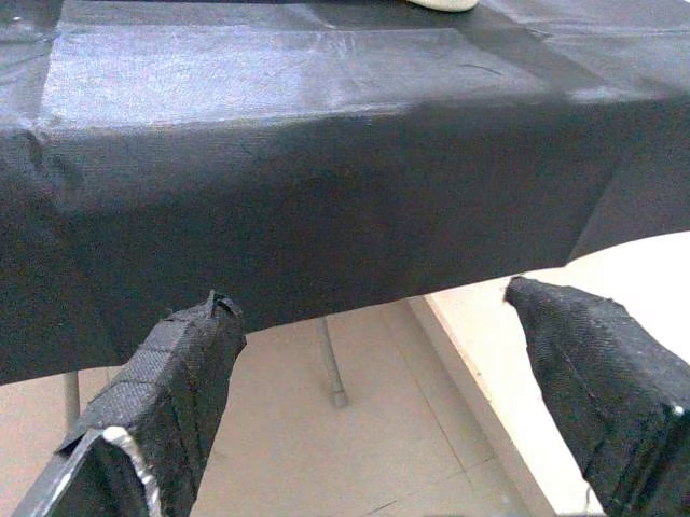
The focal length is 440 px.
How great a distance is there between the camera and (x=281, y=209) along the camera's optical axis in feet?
0.623

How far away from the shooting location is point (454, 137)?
0.660 ft

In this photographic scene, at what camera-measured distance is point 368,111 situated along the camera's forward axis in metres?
0.185

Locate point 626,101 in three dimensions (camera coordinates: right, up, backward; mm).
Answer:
(148, 83, -231)

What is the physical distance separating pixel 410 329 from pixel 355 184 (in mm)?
814

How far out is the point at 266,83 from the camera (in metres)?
0.187

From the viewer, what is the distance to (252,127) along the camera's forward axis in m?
0.169

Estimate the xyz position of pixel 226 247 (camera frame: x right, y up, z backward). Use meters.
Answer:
(-0.053, 0.005, -0.191)

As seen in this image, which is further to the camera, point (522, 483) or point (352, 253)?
point (522, 483)

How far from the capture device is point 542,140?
0.728 ft

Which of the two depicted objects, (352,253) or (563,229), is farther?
(563,229)

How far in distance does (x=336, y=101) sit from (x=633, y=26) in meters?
0.249

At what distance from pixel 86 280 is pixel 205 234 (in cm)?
5.1

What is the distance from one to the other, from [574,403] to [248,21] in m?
0.228

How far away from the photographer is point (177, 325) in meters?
0.081

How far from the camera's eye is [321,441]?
79.2 cm

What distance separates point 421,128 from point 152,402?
0.537 feet

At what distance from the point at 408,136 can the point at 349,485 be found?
721mm

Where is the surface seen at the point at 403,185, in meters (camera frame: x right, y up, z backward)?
(0.026, 0.034, -0.206)

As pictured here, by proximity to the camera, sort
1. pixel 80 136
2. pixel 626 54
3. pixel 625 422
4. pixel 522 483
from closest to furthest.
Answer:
pixel 625 422 < pixel 80 136 < pixel 626 54 < pixel 522 483

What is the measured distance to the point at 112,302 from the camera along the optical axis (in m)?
0.189

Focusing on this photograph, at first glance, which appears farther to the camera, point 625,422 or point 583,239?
point 583,239

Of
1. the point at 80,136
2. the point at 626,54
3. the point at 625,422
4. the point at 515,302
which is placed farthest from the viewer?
the point at 626,54
